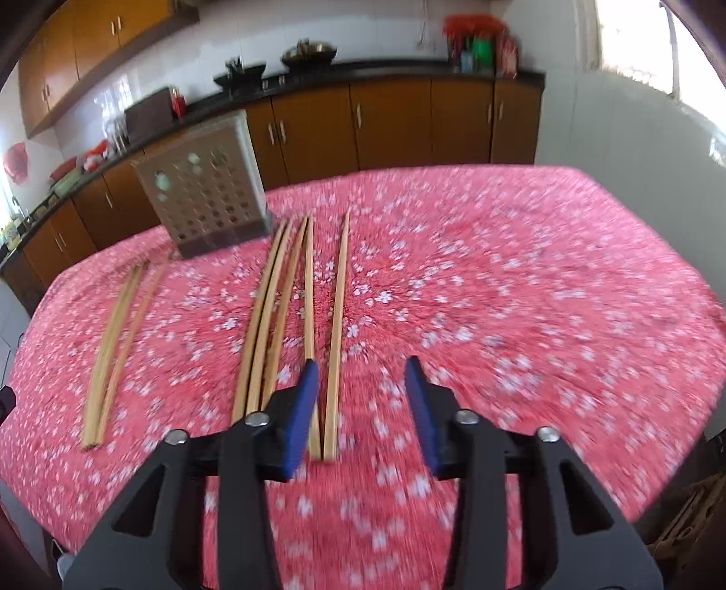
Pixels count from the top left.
the spot at pixel (589, 303) z-depth (centimetres)	19
farther from lens, the spot at pixel (214, 496) or the spot at pixel (144, 292)	spot at pixel (144, 292)
the spot at pixel (281, 130)–the spot at pixel (214, 496) distance (centimetres)	145
viewer distance to the spot at pixel (291, 64) (centimetres)	109
nearer of the spot at pixel (447, 93) and the spot at pixel (464, 151)	spot at pixel (447, 93)
the spot at pixel (281, 130) z-depth (centimetres)	118
the spot at pixel (144, 292) to the spot at pixel (447, 93) straight line (centimetres)	153
